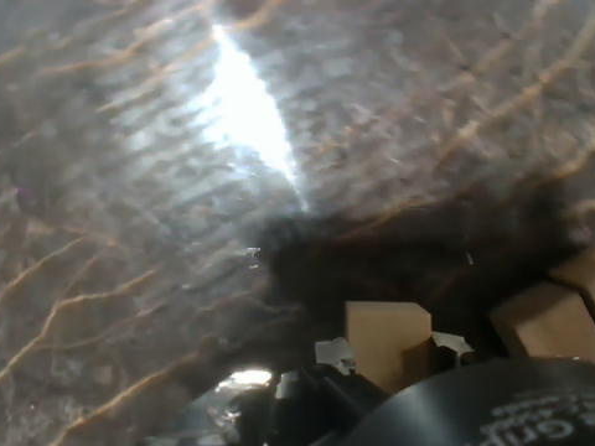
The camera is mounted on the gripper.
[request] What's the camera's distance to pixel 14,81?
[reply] The camera is 0.231m from pixel 14,81.
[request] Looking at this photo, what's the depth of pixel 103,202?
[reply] Approximately 0.238m.
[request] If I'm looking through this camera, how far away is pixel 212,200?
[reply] Its depth is about 0.241m.
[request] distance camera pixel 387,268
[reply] Maybe 0.248m.
